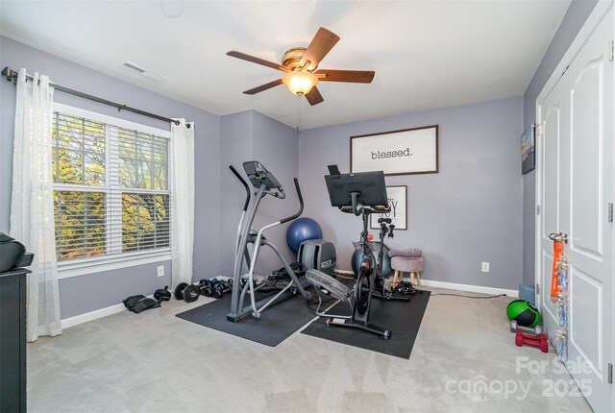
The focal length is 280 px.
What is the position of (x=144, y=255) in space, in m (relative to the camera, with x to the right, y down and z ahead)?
(-1.99, 0.60, 3.42)

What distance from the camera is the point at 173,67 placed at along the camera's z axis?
9.67ft

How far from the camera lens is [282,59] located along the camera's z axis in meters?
2.69

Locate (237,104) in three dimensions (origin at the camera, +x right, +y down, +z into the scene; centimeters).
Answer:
(-99, -146, 400)

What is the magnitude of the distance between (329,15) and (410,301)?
10.3 ft

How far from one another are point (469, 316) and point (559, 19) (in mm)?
2739

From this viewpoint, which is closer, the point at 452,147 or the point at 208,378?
the point at 208,378

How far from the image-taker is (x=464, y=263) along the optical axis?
3.96 m

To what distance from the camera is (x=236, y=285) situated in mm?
2920

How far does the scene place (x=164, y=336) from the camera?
2.52m

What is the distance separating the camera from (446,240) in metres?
4.09

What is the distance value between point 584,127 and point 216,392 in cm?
283

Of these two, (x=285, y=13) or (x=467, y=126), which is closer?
(x=285, y=13)

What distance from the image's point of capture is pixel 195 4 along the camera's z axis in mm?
2037

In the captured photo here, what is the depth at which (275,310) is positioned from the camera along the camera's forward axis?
316cm

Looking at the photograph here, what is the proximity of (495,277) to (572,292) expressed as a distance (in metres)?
2.06

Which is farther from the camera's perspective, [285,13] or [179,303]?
[179,303]

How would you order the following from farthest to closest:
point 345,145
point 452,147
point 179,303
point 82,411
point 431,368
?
point 345,145
point 452,147
point 179,303
point 431,368
point 82,411

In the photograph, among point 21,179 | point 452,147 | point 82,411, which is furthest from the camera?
point 452,147

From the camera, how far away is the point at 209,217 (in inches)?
169

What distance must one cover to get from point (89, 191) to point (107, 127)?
74cm

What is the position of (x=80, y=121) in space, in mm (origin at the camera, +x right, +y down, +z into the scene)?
(-2325, -870, 2869)

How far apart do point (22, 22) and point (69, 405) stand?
282 cm
